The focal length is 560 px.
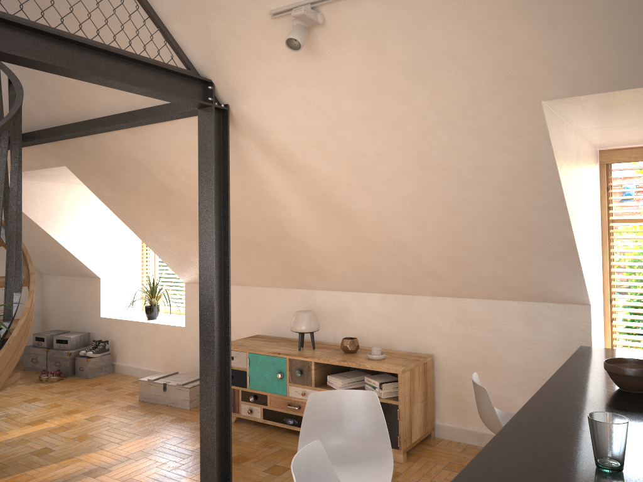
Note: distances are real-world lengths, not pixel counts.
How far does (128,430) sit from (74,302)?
295cm

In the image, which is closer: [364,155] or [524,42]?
[524,42]

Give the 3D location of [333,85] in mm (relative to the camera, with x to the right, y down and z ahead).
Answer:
(66, -712, 3008)

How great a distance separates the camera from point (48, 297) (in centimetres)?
729

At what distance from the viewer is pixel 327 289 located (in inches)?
191

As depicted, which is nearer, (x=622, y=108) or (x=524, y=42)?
(x=524, y=42)

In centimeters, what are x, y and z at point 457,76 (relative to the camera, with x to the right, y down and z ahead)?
(66, -68, 269)

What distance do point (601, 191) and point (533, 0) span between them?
244 cm

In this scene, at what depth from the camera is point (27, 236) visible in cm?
645

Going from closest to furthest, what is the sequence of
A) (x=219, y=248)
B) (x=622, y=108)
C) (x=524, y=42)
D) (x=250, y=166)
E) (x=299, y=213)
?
1. (x=524, y=42)
2. (x=622, y=108)
3. (x=219, y=248)
4. (x=250, y=166)
5. (x=299, y=213)

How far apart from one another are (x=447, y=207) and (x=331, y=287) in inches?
65.3

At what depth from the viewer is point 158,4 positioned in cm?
299

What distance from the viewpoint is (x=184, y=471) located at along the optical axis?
372cm

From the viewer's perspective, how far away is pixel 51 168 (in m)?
4.94

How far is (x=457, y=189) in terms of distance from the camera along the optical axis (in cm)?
330

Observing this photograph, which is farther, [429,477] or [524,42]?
[429,477]

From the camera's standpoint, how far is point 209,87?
10.9 ft

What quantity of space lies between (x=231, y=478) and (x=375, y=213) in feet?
6.19

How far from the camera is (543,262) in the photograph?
3542 millimetres

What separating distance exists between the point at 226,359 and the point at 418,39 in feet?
7.03

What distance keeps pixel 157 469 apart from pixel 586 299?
3.09m

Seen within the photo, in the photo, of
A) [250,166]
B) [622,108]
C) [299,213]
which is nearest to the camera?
[622,108]

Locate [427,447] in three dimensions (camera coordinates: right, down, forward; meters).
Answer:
(0.78, 1.69, 4.08)
